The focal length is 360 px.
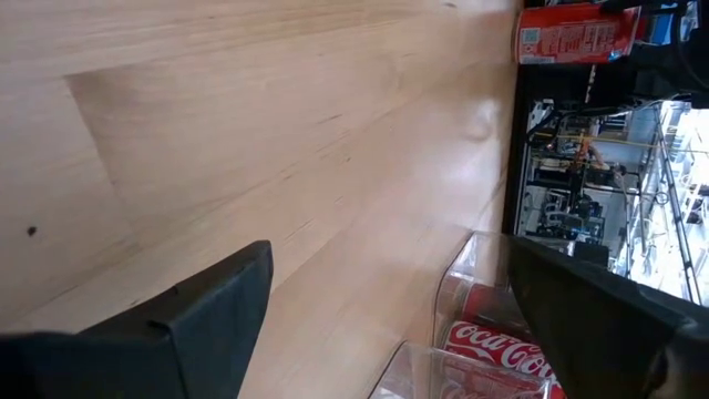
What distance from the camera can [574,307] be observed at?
7.9 centimetres

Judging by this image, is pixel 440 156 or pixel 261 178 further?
pixel 440 156

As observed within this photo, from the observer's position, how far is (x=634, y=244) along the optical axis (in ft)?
13.882

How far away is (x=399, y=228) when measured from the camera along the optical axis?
0.830 ft

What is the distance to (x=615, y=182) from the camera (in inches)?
159.16

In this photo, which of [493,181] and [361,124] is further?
[493,181]

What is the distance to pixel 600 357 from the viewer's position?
7.3 centimetres

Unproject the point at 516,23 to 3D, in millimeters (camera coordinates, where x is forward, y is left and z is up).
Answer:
(448, -212, 220)

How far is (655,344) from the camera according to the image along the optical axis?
0.061 m

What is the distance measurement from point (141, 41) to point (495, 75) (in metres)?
0.398

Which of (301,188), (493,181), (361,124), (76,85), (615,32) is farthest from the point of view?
(493,181)

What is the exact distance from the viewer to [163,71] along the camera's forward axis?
9.9 cm

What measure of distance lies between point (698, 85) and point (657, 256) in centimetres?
501.3

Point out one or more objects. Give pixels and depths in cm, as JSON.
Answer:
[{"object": "bin", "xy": [452, 297], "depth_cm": 38.5}]

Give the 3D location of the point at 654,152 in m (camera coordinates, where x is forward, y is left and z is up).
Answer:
(3.917, -3.371, 0.516)

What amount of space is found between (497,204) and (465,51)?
0.312m

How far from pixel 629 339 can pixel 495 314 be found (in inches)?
14.57

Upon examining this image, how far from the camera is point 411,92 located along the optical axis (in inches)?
9.16
